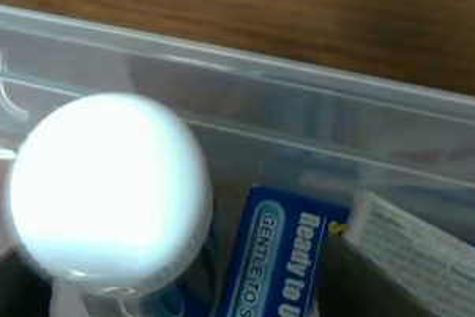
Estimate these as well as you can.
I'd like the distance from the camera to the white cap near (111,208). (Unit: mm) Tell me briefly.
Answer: From where the picture was taken, the white cap near (111,208) is about 67 millimeters away.
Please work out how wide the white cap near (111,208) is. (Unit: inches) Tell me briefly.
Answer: Measured across, the white cap near (111,208) comes to 1.1 inches.
